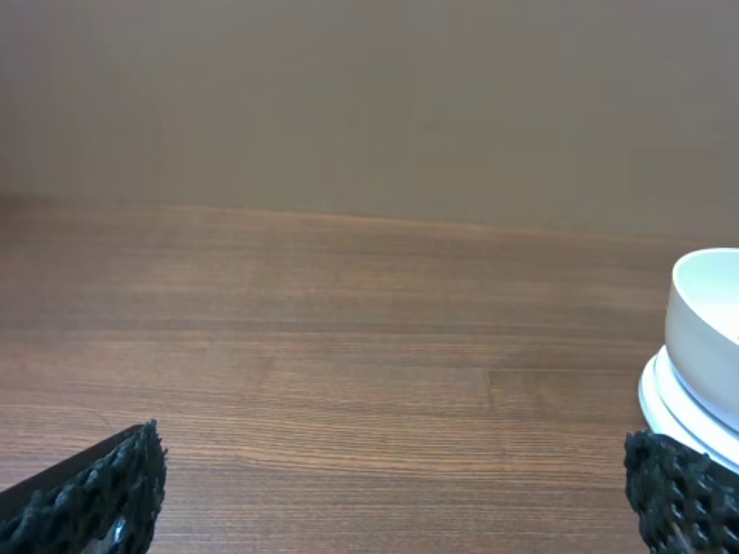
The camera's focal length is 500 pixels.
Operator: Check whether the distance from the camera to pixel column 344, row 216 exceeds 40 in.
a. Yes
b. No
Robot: b. No
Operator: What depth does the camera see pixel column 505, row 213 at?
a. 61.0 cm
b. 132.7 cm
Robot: a. 61.0 cm
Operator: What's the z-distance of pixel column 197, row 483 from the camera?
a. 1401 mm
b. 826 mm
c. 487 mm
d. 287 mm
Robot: d. 287 mm
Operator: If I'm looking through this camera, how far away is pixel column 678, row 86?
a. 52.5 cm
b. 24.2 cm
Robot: a. 52.5 cm
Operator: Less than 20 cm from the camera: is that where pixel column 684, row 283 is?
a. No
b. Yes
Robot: a. No
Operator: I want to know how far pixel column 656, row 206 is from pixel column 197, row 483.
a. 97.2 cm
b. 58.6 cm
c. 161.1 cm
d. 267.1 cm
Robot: b. 58.6 cm
